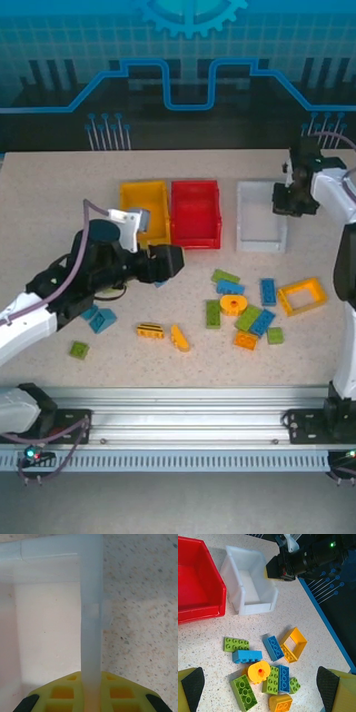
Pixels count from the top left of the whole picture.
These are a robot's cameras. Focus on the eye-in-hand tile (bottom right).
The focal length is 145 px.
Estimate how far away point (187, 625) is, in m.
0.31
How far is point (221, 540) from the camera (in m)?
0.51
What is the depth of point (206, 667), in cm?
29.4
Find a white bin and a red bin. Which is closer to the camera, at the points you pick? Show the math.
White bin: at (251, 608), depth ≈ 38.6 cm
Red bin: at (219, 589), depth ≈ 31.6 cm
Depths: 31.6 < 38.6
Answer: red bin
